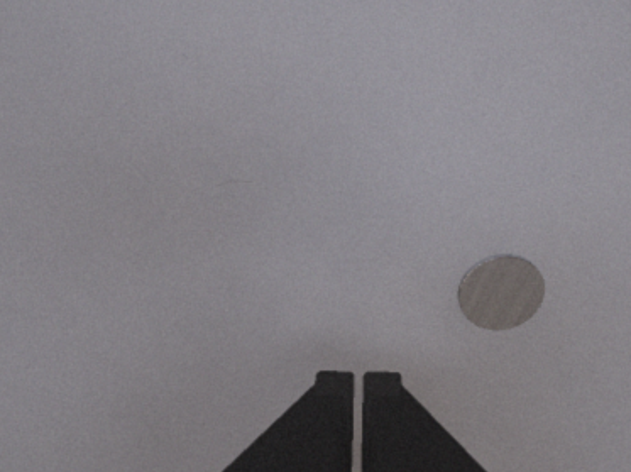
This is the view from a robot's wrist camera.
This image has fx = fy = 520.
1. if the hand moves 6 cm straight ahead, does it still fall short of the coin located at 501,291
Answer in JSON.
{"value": false}
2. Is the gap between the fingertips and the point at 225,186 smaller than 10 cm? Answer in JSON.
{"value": true}
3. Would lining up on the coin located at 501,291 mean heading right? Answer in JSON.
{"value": true}
